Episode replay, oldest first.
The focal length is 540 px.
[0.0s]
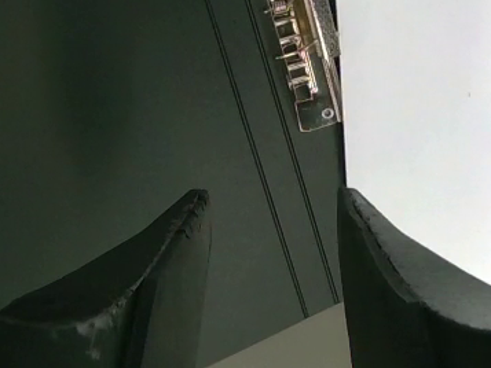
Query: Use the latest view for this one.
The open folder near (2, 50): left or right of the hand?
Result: left
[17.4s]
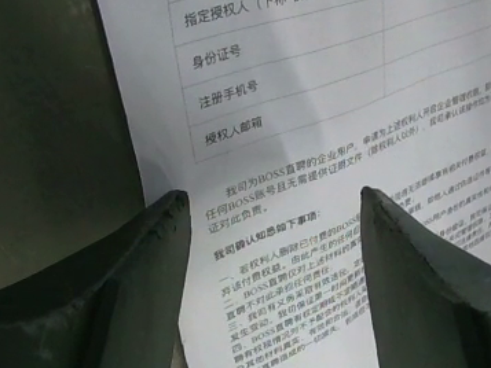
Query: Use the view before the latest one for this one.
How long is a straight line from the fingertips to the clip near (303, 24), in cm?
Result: ~14.2 cm
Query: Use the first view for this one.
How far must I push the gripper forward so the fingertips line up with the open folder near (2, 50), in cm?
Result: ~10.3 cm
